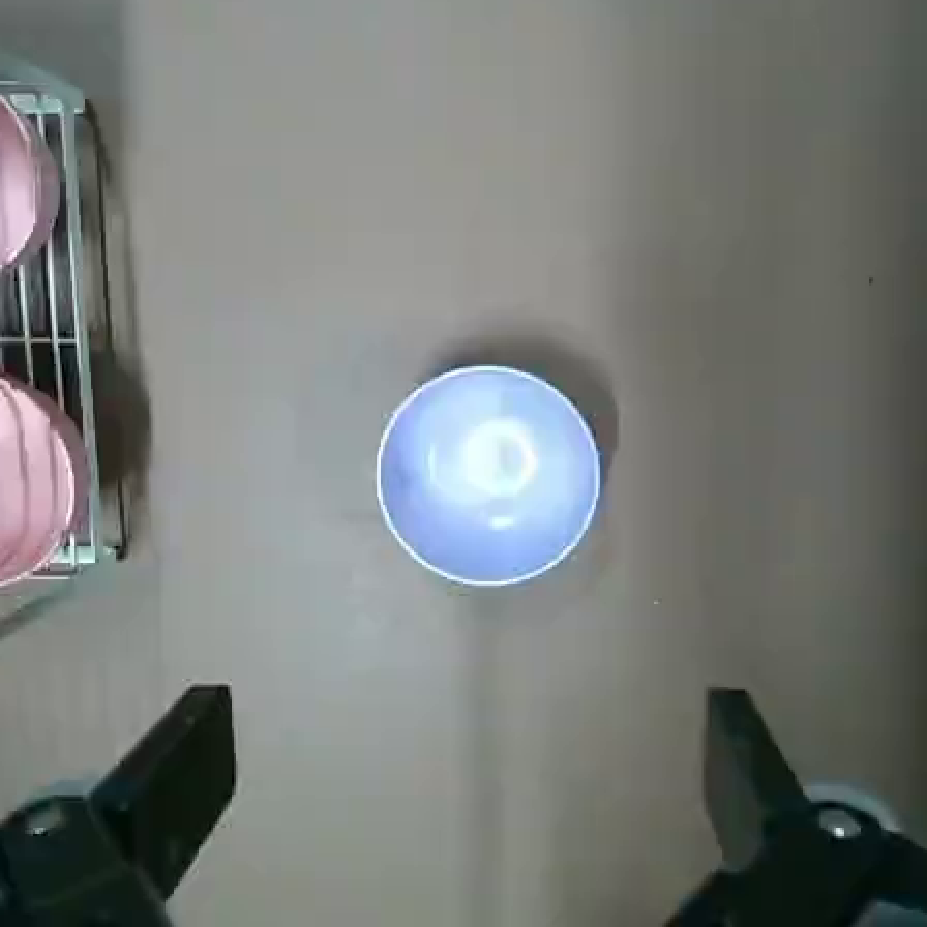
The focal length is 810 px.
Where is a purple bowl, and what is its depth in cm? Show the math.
Pixel: (487, 476)
Opposite edges: (375, 476), (601, 476)
Apparent size = 601 - 375 = 226 px
Actual size ≈ 13.8 cm
Distance = focal length * actual size / apparent size = 810 * 13.8 / 226 = 49.5 cm
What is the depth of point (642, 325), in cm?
52.3
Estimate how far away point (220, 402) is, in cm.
53.8
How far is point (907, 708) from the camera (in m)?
0.56
